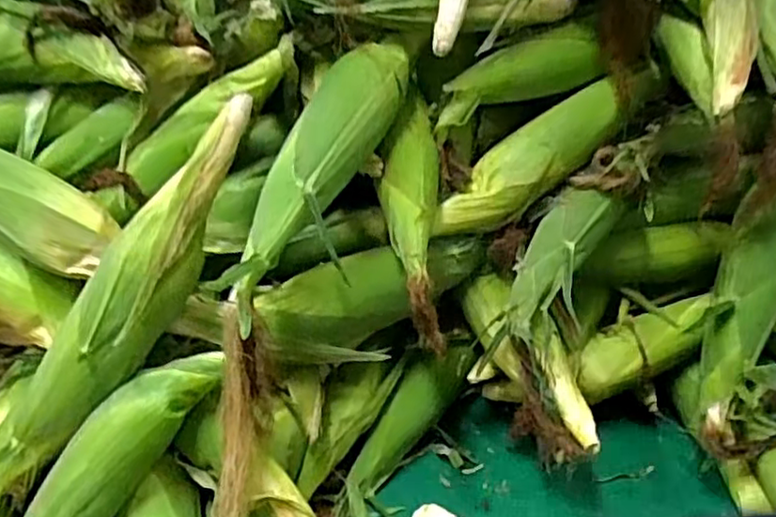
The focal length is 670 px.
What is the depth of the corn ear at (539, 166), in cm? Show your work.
Endpoints: (437, 235), (616, 92)
True span ≈ 22.0 cm
Span in pixels = √((616 - 437)² + (235 - 92)²) = 229 px
Distance from the camera = focal length · true span / span in pixels = 670 · 22.0 / 229 = 64.4 cm
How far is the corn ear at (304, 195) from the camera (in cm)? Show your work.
Endpoints: (402, 46), (233, 300)
True span ≈ 24.9 cm
Span in pixels = √((402 - 233)² + (300 - 46)²) = 305 px
Distance from the camera = focal length · true span / span in pixels = 670 · 24.9 / 305 = 54.7 cm
